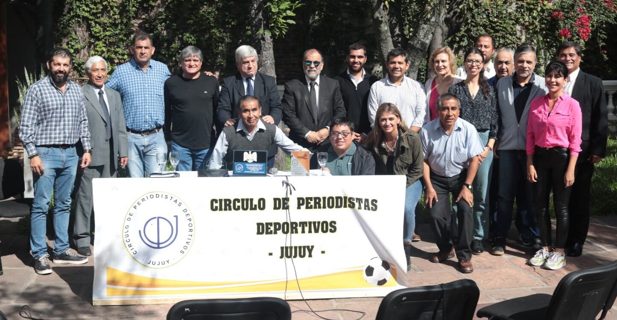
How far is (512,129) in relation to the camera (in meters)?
6.21

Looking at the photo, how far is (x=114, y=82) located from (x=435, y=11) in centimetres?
608

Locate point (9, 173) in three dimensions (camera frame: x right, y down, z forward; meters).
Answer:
(-3.00, 0.14, 6.14)

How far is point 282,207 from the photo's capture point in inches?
198

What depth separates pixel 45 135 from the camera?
18.2 ft

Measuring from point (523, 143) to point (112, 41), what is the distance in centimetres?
960

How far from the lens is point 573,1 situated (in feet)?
48.8

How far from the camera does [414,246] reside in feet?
22.0

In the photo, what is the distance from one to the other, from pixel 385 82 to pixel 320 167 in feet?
4.76

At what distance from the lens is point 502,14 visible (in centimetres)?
1443

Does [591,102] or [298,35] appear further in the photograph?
[298,35]

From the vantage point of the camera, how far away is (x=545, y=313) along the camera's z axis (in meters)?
3.22

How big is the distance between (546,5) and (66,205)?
41.5ft

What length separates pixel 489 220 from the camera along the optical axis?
6.86 meters

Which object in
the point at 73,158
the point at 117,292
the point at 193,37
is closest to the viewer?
the point at 117,292

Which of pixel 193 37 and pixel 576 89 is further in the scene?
pixel 193 37

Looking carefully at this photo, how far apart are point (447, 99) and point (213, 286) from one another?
2.74 meters

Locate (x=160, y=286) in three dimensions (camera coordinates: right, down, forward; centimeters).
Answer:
(-118, 101, 491)

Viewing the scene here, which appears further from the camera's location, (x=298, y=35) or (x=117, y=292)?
(x=298, y=35)

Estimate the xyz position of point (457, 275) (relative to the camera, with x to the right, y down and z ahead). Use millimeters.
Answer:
(1404, 1093, 5777)

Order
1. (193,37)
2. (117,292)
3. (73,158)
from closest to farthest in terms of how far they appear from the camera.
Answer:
(117,292) → (73,158) → (193,37)

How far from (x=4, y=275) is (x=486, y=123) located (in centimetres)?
483

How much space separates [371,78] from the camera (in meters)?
6.88
